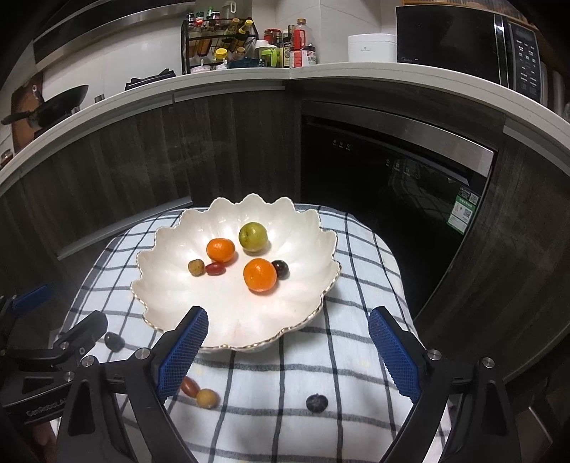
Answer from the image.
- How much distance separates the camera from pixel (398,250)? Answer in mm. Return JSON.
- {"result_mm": 517}
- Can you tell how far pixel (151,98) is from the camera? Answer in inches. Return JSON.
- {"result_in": 16}
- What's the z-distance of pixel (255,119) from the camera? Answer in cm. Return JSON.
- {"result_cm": 62}
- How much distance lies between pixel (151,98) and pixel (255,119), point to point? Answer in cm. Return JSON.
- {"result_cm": 34}
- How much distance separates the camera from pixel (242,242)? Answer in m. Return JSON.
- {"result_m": 0.34}
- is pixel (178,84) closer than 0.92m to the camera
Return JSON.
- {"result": true}
